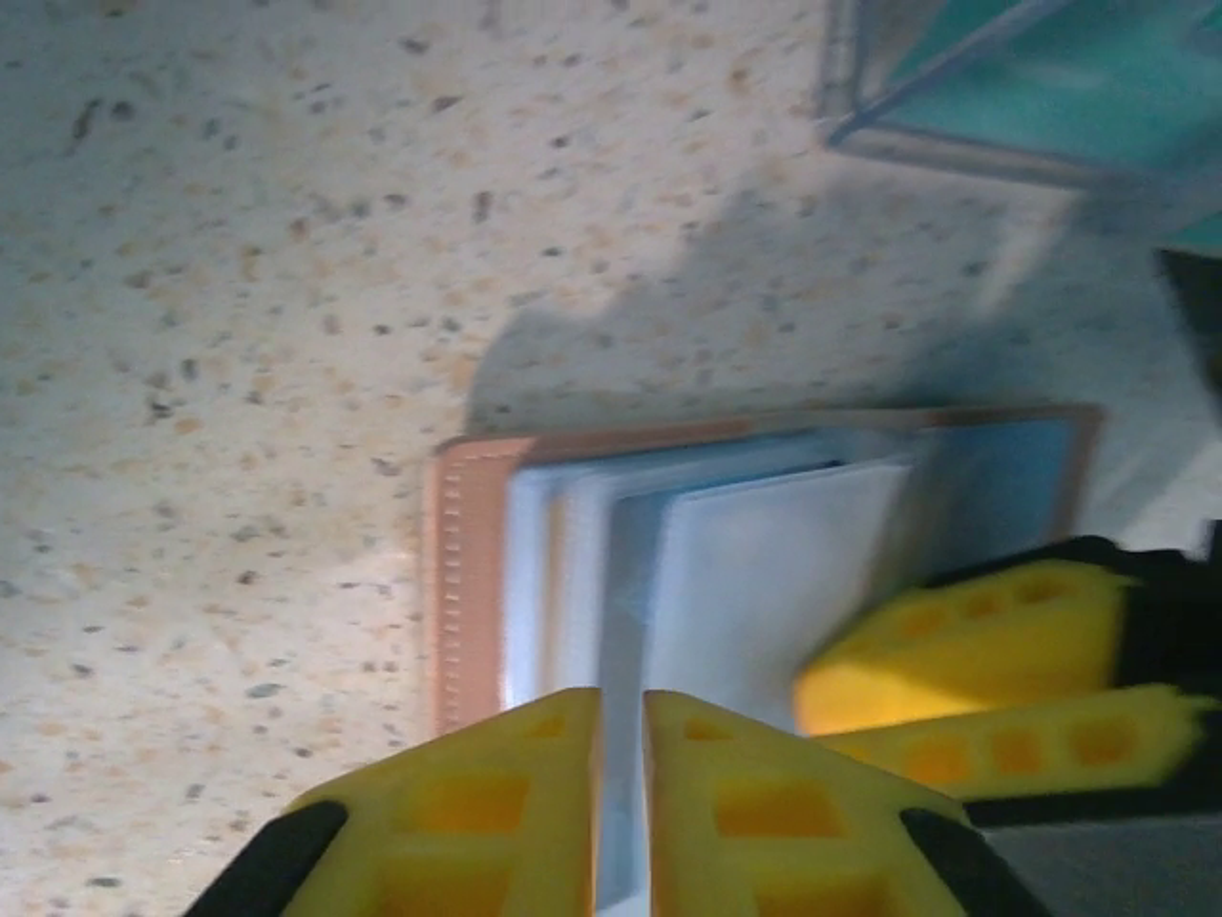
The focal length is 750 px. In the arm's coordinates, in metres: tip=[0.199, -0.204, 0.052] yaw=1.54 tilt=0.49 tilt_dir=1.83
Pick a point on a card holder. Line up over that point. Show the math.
Card holder: at (474, 575)
Going straight down, the gripper lands at: (515, 590)
Error right in the picture: about -0.006 m
Error up in the picture: about 0.003 m
Picture right, in the arm's axes = (cos(yaw), sin(yaw)) = (cos(1.54), sin(1.54)) = (0.031, 1.000)
Picture up, in the arm's axes = (-sin(yaw), cos(yaw)) = (-1.000, 0.031)
Move = error right * picture right + error up * picture up = -0.006 * (0.031, 1.000) + 0.003 * (-1.000, 0.031) = (-0.003, -0.006) m
Target = tip + move = (0.199, -0.204) + (-0.003, -0.006) = (0.196, -0.210) m
Distance to move = sqrt((-0.003)^2 + (-0.006)^2) = 0.007 m
Lined up to begin with (within 0.02 m)? 0.007 < 0.02, so yes
